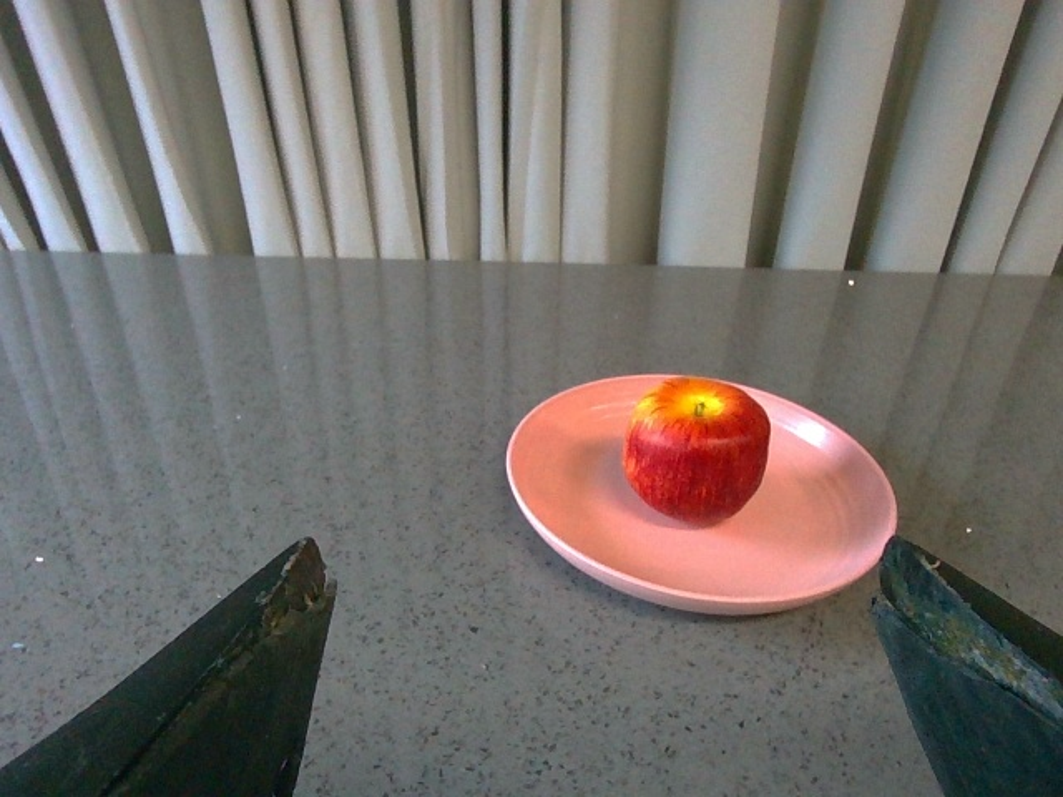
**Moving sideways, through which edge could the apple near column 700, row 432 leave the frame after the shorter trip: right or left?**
right

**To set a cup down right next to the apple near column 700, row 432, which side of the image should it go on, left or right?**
right

